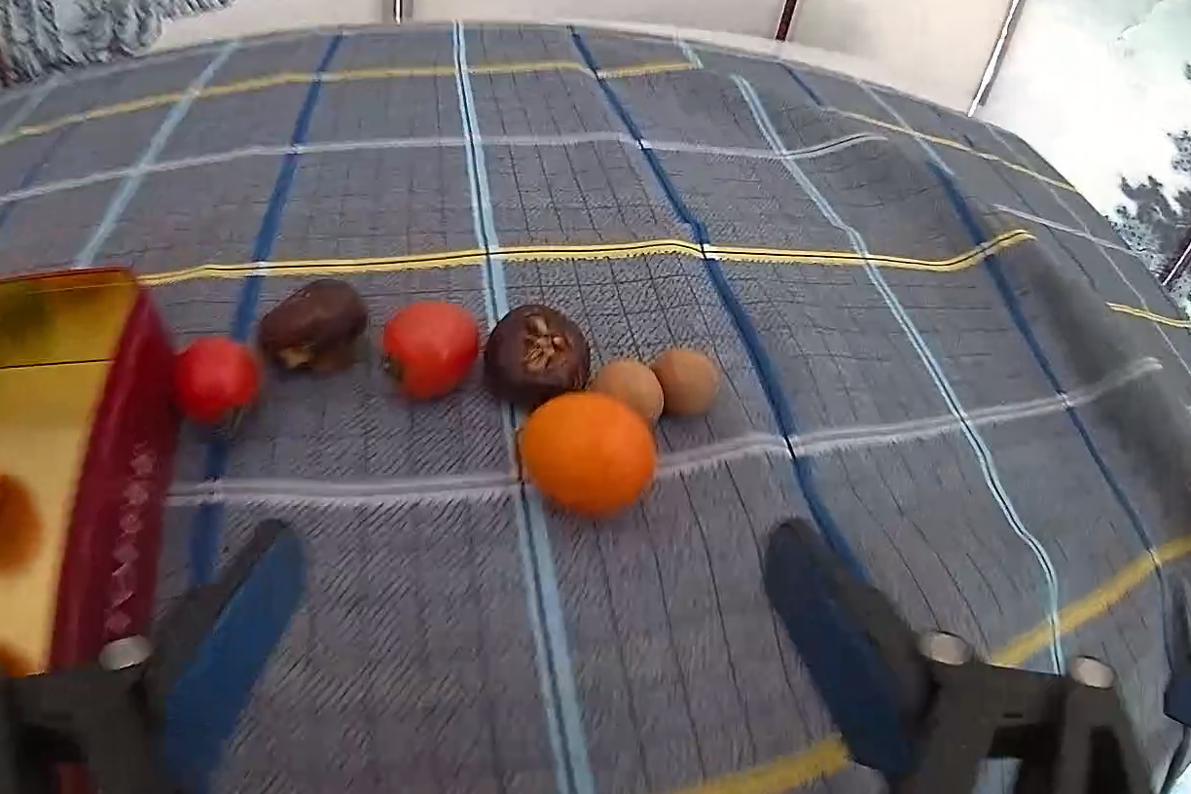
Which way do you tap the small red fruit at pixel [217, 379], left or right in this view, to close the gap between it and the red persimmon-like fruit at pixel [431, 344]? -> Right.
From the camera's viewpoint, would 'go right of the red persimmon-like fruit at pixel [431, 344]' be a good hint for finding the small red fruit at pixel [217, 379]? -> No.
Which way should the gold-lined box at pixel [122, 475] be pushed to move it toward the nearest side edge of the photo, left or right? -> Left.
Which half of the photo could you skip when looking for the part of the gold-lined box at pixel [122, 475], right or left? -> Right.
